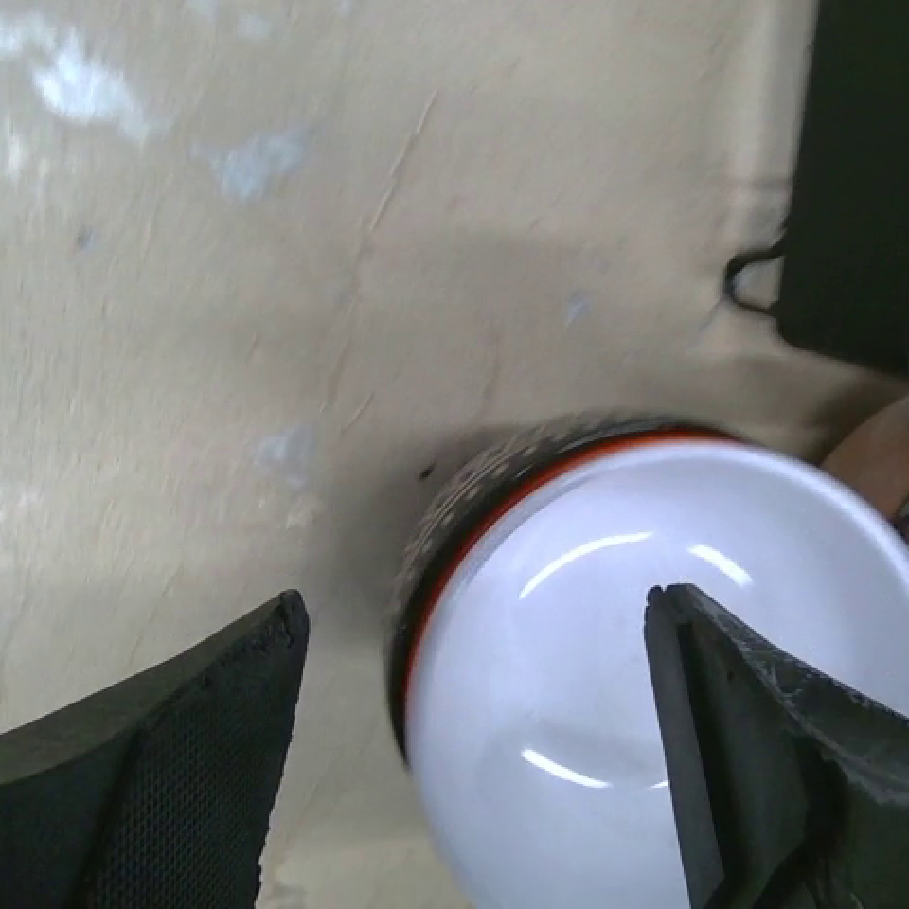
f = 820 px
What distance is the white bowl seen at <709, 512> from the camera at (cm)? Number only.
17.7
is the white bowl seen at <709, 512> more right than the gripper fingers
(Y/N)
Y
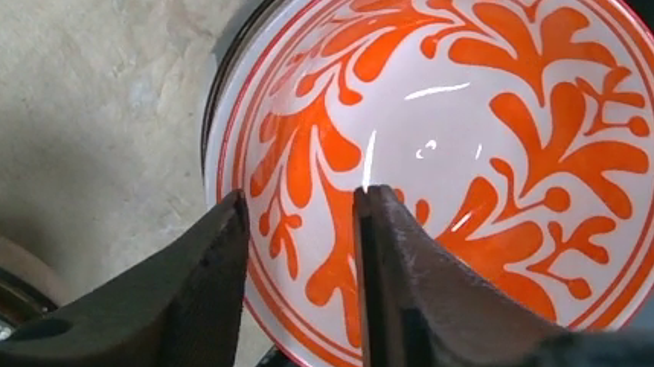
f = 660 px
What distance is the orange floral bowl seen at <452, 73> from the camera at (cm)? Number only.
19.6
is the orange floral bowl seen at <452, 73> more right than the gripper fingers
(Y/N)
Y
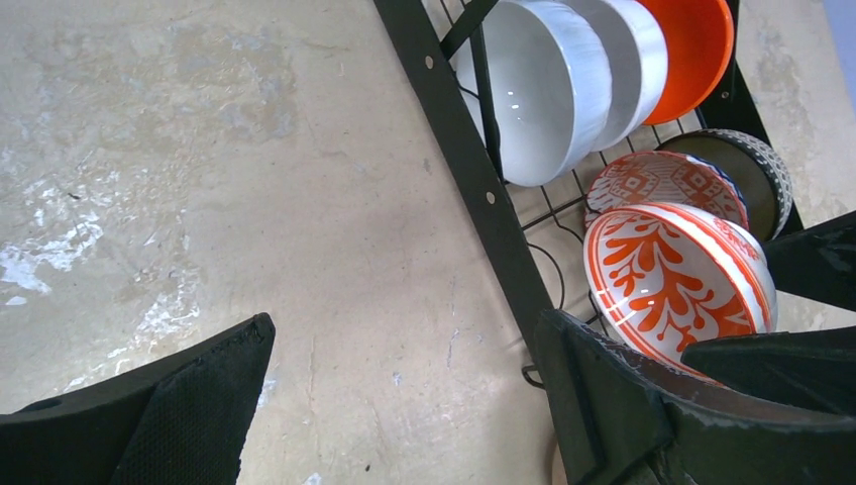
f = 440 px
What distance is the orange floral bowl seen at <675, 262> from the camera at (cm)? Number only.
26.1
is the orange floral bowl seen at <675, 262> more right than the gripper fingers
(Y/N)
Y
